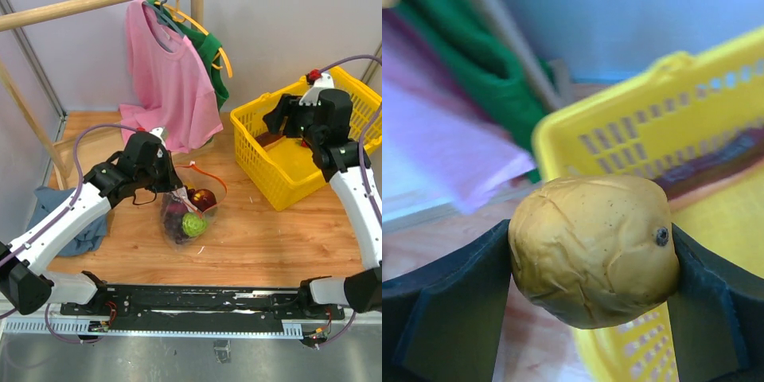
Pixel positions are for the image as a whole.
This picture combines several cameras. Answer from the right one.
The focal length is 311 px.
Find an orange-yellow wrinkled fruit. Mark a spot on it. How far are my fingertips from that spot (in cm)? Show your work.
Where the fingertips would meet: pixel (589, 229), depth ≈ 14.9 cm
Orange-yellow wrinkled fruit: pixel (590, 247), depth ≈ 10.3 cm
Ahead = object depth - fingertip depth = 10.3 - 14.9 = -4.6 cm
Right of the fingertips ≈ 0.2 cm
Down from the fingertips ≈ 0.0 cm
Distance = √(ahead² + right² + down²) = √((-4.6)² + 0.2² + 0.0²) = 4.6 cm
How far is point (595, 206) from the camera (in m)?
0.110
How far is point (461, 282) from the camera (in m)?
0.088
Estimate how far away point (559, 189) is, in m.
0.120
